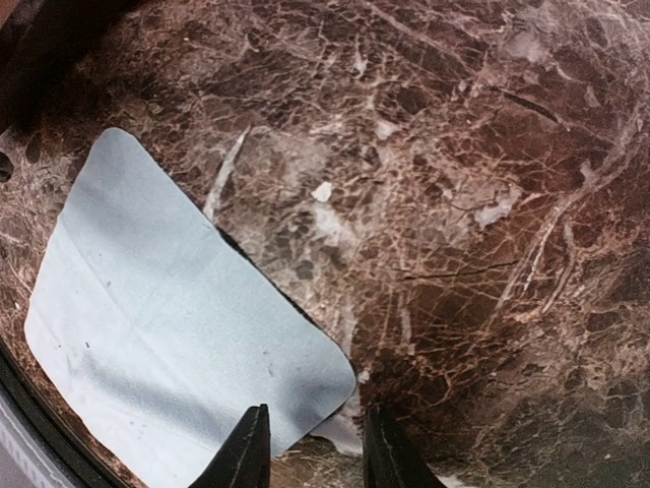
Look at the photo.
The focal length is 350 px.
Work out how far the point at [53, 411] is from the point at [327, 24].
a) 15 cm
b) 23 cm
b) 23 cm
what is distance of the point at [282, 77] to the camera
a) 10 cm
b) 15 cm
a) 10 cm
Can you estimate how far the point at [62, 438] is from the point at [411, 404]?
a) 20 cm
b) 43 cm
a) 20 cm
The point at [222, 177] — depth?
a) 1 cm
b) 2 cm
c) 5 cm
d) 10 cm
d) 10 cm
How much distance separates the camera from the point at [62, 438]?
a) 15 cm
b) 32 cm
c) 10 cm
d) 22 cm
a) 15 cm
